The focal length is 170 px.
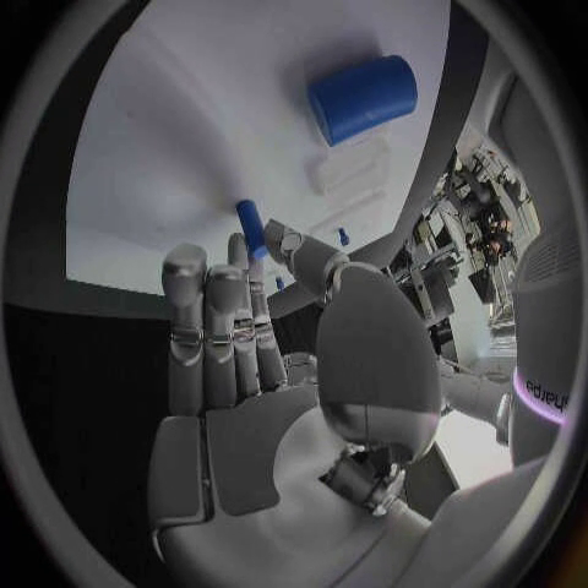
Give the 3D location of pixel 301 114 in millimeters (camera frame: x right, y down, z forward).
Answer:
(8, -96, 86)

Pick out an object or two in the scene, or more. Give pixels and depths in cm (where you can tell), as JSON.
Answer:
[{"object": "small blue peg", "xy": [249, 223], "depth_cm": 12.5}, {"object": "task board", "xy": [172, 123]}, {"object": "cylinder", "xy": [361, 96]}]

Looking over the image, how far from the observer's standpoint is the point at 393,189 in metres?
0.187

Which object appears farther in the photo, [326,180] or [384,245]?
[384,245]

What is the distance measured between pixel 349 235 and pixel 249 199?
7.57 inches

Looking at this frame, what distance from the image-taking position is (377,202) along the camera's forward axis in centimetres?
19.5

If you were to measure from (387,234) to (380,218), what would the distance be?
115mm

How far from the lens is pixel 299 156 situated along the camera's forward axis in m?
0.115

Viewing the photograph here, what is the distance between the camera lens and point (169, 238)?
0.417 ft

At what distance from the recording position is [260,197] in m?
0.138

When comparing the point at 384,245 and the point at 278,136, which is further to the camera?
the point at 384,245

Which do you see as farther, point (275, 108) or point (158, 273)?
point (158, 273)

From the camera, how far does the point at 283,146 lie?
0.103 meters

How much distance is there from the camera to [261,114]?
79 mm

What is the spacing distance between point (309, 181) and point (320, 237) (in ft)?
0.303

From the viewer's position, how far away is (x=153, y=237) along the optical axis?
115mm

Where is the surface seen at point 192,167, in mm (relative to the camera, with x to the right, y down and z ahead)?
(-64, -66, 85)

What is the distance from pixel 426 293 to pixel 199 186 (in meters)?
1.460
